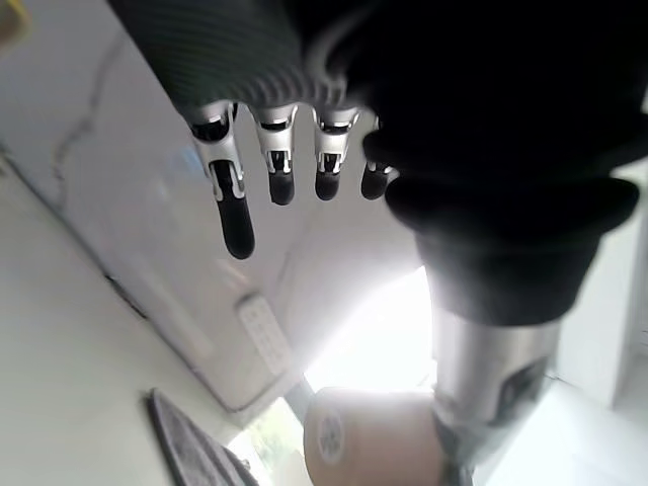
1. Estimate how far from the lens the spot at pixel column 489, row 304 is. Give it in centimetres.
About 7.1 cm from the camera.
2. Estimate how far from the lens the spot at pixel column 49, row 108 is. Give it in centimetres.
About 46.2 cm from the camera.
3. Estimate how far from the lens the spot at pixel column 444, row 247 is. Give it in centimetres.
About 6.6 cm from the camera.
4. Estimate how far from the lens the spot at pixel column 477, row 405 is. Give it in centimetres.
About 9.6 cm from the camera.
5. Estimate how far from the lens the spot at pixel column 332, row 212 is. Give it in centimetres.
About 82.5 cm from the camera.
